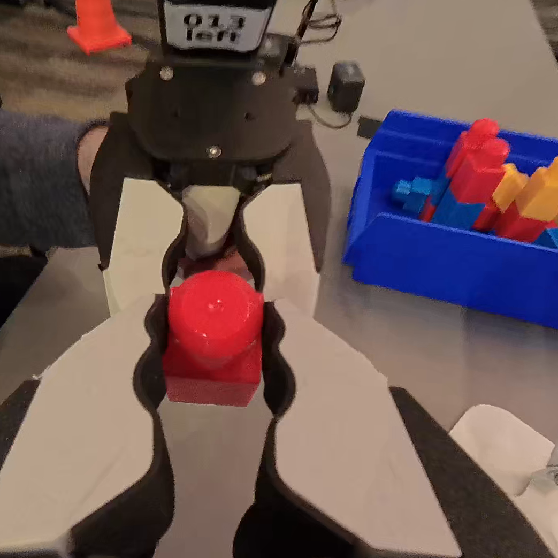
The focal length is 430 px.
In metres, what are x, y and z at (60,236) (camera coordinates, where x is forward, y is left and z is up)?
(0.332, 0.177, 0.033)

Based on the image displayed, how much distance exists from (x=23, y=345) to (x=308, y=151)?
1.116 ft

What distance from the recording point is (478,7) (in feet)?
4.602

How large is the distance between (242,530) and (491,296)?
0.353 m

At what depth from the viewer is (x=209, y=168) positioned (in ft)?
0.629

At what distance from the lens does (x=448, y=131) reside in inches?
23.29

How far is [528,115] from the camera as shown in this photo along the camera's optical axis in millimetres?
979

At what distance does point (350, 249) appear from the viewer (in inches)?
18.88

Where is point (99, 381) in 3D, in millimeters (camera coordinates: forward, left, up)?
(84, 38, -22)

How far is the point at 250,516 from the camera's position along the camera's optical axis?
31.1 centimetres

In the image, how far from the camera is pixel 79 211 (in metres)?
0.312

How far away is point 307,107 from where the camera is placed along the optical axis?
88.9 centimetres

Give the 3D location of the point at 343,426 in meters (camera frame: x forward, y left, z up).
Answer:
(0.082, -0.012, -0.029)

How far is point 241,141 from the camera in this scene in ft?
0.629

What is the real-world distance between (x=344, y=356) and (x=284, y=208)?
9.9 centimetres
